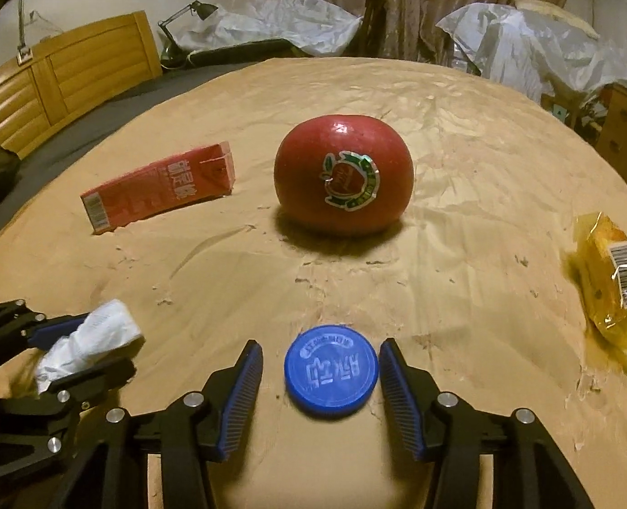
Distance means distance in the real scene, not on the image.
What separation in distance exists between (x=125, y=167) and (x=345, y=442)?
12.96 inches

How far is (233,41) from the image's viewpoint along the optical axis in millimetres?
1193

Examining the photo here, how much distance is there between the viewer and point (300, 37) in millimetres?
1253

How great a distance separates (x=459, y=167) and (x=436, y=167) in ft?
0.076

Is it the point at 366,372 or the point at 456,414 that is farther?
the point at 366,372

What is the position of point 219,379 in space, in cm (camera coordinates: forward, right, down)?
(8.2, -3.1, 4.1)

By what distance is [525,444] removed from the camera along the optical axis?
43 mm

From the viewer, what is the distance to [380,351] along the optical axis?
11.1 cm

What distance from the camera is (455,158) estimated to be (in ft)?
0.682

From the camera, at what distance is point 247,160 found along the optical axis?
221 mm

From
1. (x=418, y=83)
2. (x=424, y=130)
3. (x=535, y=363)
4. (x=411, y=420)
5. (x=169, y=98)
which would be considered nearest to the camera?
(x=411, y=420)

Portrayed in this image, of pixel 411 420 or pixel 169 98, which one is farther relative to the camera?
pixel 169 98

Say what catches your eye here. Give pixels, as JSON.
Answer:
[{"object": "red carton", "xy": [160, 186]}, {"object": "round blue cap", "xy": [331, 370]}, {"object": "yellow wrapper", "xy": [615, 283]}, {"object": "glossy stickered apple", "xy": [344, 175]}]

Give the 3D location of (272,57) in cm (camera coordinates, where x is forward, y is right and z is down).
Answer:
(116.9, -21.6, -103.8)

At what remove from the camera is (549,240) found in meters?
0.134

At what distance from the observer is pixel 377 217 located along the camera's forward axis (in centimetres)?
14.6

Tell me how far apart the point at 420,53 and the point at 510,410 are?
2.272 metres

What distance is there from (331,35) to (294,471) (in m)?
1.905
